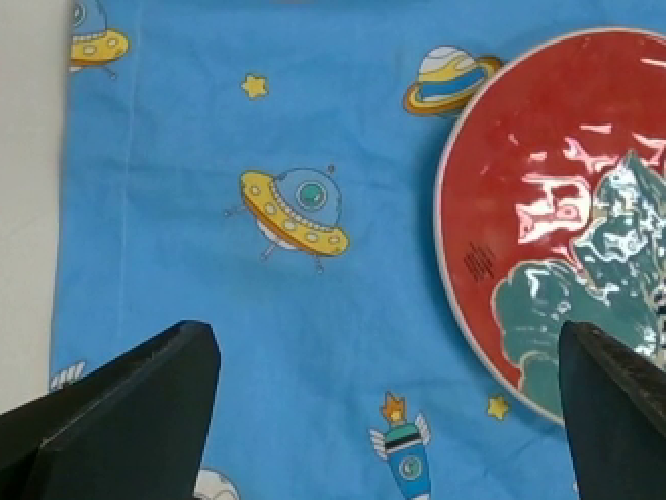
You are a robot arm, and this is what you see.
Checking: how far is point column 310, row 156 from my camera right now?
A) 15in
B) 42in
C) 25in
A
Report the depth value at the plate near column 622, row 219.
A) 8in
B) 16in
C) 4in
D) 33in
B
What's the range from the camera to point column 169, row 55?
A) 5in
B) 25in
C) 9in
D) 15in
D
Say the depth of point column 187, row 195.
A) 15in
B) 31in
A
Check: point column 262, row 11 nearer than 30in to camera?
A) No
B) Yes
B
